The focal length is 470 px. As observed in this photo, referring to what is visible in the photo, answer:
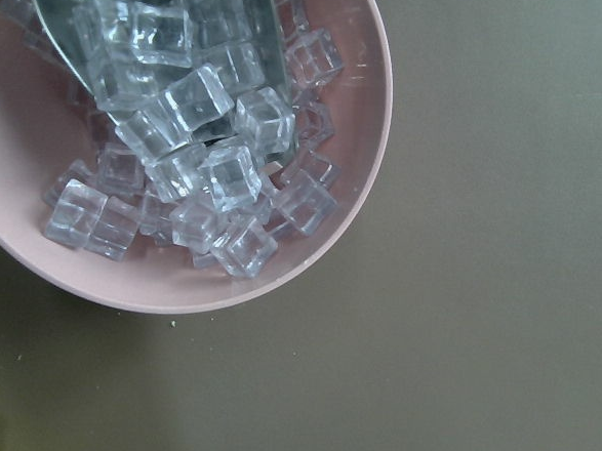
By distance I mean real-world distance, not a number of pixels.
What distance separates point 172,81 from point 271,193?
72 mm

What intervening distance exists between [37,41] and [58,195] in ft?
0.251

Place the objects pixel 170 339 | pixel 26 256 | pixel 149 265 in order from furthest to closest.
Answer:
pixel 170 339 > pixel 149 265 > pixel 26 256

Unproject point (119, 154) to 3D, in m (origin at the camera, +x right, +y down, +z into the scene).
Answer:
(-0.095, -0.037, 0.246)

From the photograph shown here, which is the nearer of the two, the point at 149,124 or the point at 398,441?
the point at 149,124

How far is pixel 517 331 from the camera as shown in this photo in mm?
350

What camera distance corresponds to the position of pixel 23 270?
0.975 feet

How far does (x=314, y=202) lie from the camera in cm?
24.3

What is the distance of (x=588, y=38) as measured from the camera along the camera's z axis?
0.336 meters

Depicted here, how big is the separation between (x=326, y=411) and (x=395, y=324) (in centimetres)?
7.8

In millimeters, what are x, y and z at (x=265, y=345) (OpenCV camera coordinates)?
(-25, 83, 324)

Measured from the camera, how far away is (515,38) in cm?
32.8

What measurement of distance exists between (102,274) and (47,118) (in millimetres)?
98

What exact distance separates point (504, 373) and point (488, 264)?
83mm

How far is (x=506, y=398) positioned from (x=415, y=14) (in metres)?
0.281

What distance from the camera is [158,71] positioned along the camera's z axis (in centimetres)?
21.6

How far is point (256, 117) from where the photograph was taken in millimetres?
219

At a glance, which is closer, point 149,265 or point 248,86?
point 248,86

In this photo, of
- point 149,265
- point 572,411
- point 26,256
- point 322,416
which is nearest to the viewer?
point 26,256

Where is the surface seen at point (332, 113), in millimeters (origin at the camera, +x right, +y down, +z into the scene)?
(18, -65, 273)

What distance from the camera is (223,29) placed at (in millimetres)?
218

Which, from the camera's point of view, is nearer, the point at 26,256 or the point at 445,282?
the point at 26,256

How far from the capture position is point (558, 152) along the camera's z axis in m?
0.341
